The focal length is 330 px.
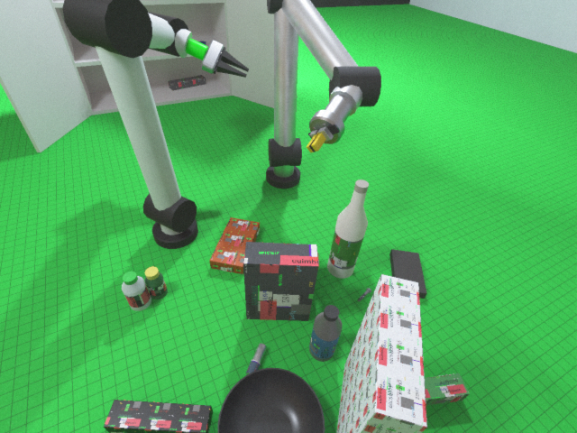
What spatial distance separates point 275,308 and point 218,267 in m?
0.22

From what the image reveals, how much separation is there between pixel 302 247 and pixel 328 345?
0.690 feet

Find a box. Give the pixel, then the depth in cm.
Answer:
[386, 365], 40.5 cm

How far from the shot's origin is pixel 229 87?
5.789ft

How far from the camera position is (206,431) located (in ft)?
1.95

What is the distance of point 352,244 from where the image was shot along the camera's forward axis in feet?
2.68

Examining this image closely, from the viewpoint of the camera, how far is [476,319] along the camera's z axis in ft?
2.75

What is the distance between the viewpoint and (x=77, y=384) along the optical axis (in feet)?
2.21

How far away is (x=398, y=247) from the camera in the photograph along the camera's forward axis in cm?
101.3

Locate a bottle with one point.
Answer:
(325, 334)

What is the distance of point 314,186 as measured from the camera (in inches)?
48.08

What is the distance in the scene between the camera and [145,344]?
0.74 m

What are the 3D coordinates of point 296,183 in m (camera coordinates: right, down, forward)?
(0.028, -0.122, 1.204)

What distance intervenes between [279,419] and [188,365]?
226 mm

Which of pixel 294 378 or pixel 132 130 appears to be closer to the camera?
pixel 294 378

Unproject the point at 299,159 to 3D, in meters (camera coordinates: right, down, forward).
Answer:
(0.039, -0.199, 1.135)

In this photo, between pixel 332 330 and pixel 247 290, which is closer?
pixel 332 330

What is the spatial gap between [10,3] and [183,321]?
1.20m
